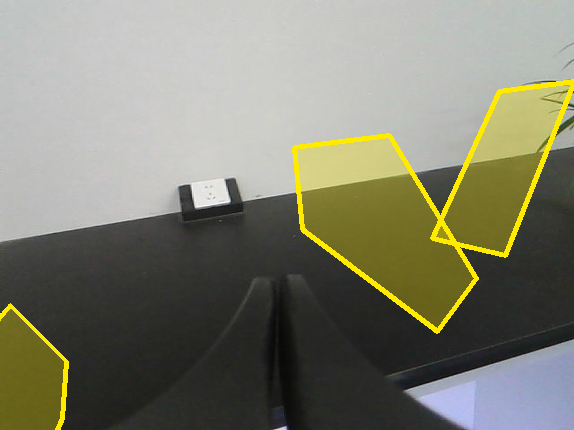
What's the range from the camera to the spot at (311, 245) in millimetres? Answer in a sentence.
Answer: That's 831 mm.
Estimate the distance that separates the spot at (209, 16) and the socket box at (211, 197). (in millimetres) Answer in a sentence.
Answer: My estimate is 419 mm.
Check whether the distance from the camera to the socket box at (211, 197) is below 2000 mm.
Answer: yep
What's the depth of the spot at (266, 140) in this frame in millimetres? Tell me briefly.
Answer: About 1137 mm from the camera.
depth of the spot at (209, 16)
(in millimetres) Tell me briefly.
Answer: 1008 mm or so.
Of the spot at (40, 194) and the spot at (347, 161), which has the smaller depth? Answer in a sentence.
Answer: It looks like the spot at (40, 194) is nearer.
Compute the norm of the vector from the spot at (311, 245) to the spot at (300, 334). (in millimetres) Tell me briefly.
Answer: 752 mm or so.
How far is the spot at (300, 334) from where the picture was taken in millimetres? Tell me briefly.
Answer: 85 mm from the camera.
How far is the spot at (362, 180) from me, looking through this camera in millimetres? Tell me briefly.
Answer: Somewhere near 1245 mm.
